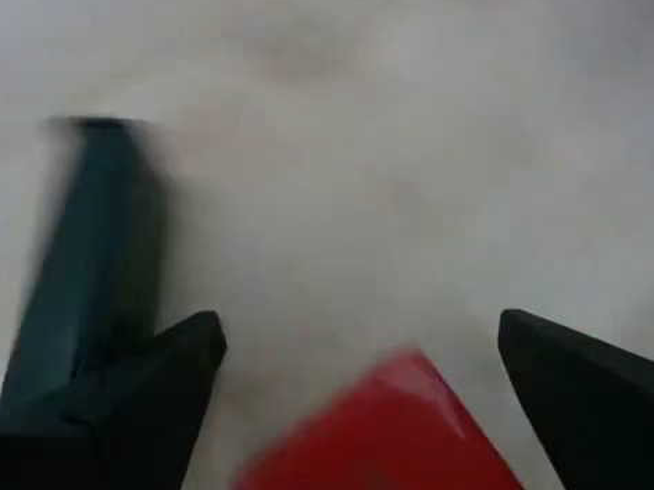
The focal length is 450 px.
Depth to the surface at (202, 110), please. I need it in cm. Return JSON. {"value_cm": 11.5}
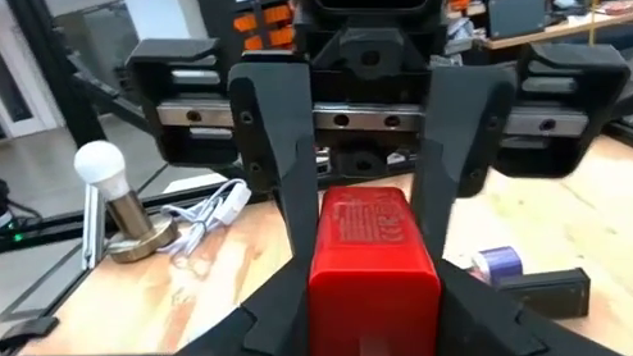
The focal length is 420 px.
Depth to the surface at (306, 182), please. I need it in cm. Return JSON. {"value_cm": 12.8}
